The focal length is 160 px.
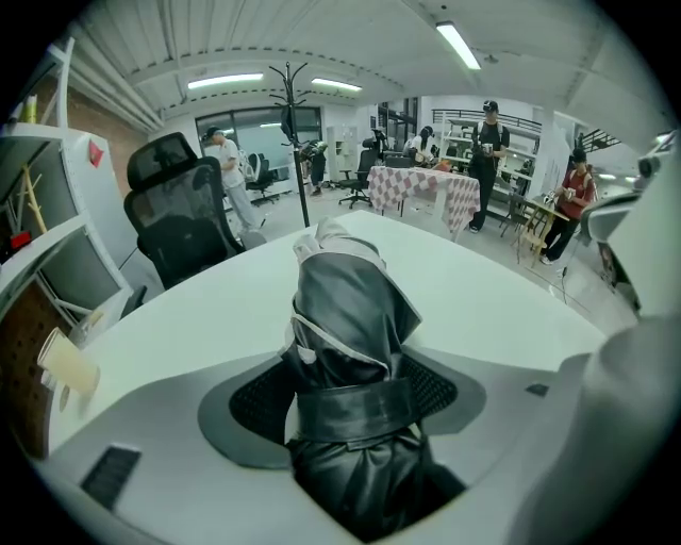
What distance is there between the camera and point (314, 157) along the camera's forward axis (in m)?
3.283

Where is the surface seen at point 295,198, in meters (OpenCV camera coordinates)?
(-1.186, -1.810, 3.727)

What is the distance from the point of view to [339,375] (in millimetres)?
79

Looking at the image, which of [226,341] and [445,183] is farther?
[445,183]

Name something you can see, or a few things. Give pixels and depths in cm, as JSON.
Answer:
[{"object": "umbrella", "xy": [351, 320], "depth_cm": 8.8}]

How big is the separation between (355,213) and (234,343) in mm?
333

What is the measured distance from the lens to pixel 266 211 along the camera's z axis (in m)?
3.062

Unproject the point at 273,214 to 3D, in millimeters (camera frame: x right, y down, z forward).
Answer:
(-1325, -1088, 2863)

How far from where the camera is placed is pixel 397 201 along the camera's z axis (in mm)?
1294

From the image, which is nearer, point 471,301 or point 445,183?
point 471,301

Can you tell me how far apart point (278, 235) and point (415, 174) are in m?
1.814

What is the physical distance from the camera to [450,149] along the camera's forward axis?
8.560 ft

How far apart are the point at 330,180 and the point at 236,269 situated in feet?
17.334

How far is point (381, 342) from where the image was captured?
0.088m

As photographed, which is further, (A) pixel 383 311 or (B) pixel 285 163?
(B) pixel 285 163

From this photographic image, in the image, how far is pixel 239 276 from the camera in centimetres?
20.0

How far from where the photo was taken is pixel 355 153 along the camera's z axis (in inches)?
175.75

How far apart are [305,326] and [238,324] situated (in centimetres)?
9.9
